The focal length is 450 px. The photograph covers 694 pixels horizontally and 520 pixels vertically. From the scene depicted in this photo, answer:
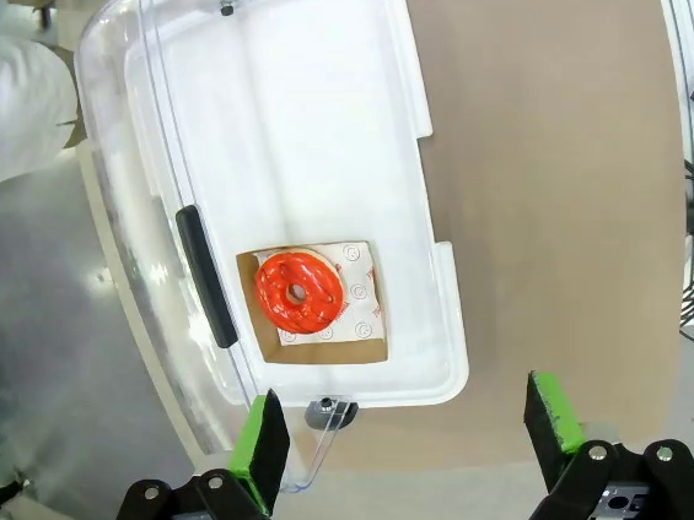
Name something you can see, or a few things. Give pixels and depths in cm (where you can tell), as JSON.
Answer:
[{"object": "red-glazed donut", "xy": [300, 291], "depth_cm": 43.5}, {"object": "black handle", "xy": [206, 277]}]

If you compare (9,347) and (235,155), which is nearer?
(235,155)

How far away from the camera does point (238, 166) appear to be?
1.353ft

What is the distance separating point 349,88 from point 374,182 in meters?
0.089

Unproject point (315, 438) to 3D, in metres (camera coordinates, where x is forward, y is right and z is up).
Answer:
(0.505, -0.039, -0.214)

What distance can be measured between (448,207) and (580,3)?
249 mm

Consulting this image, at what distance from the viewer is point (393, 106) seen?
383mm

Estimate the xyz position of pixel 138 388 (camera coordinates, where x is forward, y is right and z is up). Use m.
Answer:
(1.631, -0.854, -0.519)

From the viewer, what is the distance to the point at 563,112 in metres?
0.376

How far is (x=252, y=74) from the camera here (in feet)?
1.262

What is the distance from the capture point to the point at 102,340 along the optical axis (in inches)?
62.17

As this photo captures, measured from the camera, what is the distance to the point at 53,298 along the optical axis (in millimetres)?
1546

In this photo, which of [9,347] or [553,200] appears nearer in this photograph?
[553,200]

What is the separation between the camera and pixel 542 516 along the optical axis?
7.3 cm

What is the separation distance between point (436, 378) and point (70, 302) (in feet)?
5.301

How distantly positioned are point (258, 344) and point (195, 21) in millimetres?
334

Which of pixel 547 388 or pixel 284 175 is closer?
pixel 547 388

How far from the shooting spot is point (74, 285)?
1512 mm
